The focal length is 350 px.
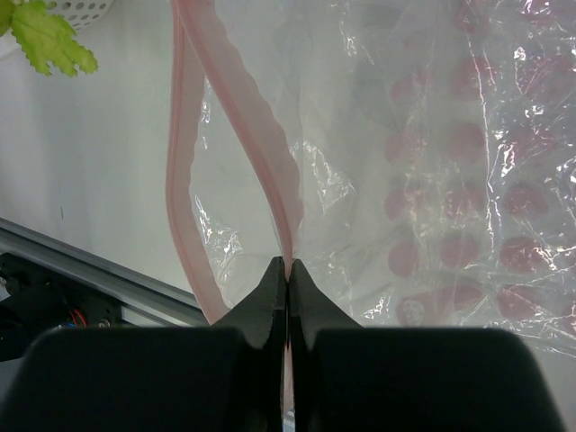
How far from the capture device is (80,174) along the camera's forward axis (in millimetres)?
369

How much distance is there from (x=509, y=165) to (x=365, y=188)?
0.095 meters

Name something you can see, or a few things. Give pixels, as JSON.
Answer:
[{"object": "clear crinkly zip-top bag", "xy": [432, 180]}]

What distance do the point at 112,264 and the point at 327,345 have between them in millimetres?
430

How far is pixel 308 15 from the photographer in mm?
236

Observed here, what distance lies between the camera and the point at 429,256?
0.877 ft

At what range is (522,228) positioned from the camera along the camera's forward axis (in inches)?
9.32

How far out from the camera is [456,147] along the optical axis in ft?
0.765

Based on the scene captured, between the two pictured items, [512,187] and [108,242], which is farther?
[108,242]

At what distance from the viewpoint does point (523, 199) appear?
0.230 meters

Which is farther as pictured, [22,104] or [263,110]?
[22,104]

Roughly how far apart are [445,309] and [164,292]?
0.287 meters

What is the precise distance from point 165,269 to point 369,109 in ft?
0.869

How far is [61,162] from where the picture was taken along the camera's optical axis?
1.222ft

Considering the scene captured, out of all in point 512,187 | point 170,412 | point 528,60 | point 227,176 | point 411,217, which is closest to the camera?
point 170,412

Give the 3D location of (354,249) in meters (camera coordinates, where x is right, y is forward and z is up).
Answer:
(0.051, 0.288, -0.024)

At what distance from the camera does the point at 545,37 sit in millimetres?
197

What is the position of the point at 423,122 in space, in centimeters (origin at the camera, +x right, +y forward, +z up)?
(8.8, 23.5, 6.5)
